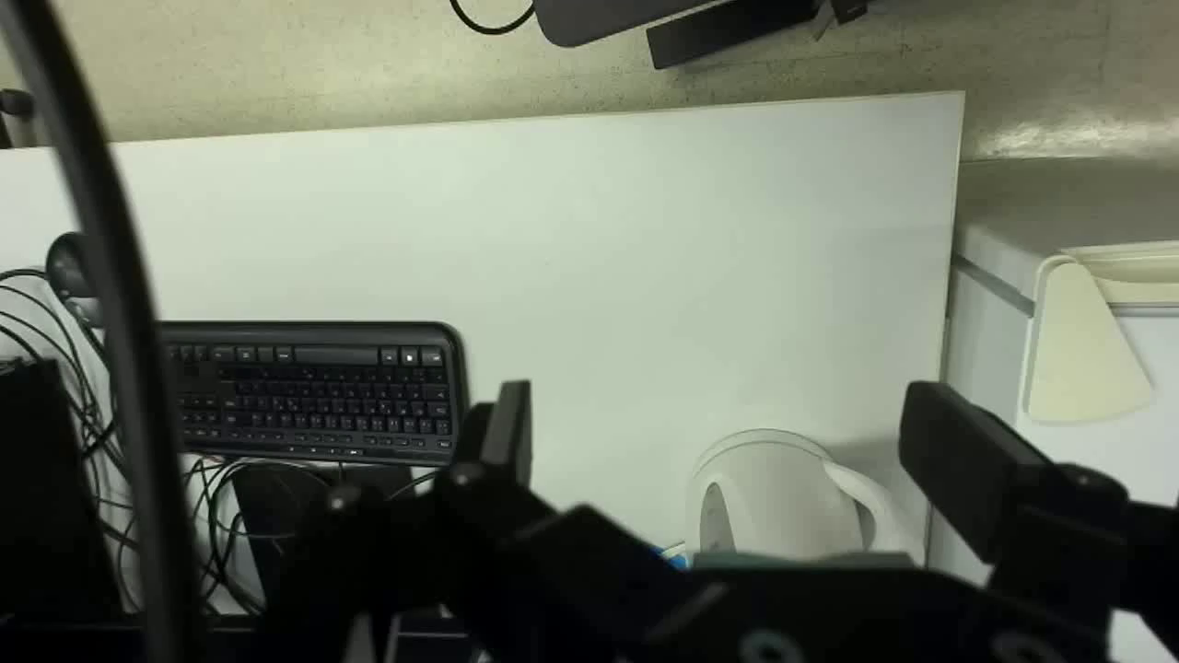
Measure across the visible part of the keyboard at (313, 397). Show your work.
Actual size ≈ 15.8 cm
Edge pixels: (313, 459), (314, 323)
Apparent size = √((314 - 313)² + (459 - 323)²) = 136 px
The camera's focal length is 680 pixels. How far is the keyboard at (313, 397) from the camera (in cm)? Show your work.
Depth = focal length × actual size / apparent size = 680 × 15.8 / 136 = 79.0 cm
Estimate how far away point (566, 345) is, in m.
0.702
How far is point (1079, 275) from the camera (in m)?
0.448
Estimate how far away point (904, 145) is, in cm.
58.1
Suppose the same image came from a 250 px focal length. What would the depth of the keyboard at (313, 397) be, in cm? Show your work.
Depth = focal length × actual size / apparent size = 250 × 15.8 / 136 = 29.0 cm
